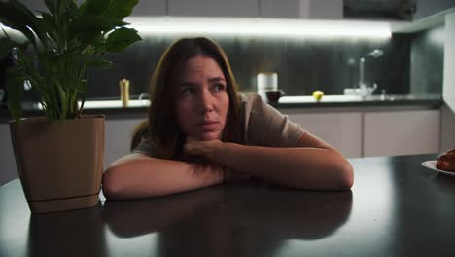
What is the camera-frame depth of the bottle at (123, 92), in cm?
253.7
